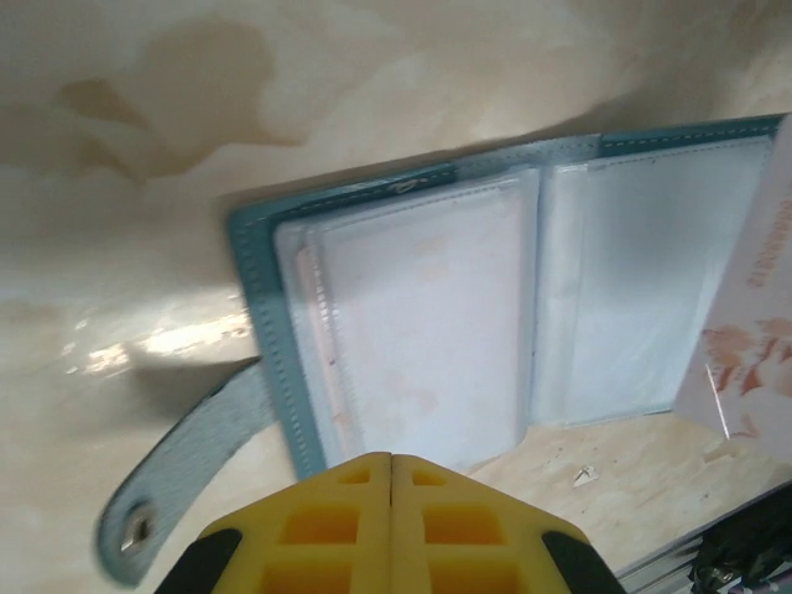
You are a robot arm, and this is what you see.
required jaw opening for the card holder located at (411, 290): 6.9 cm
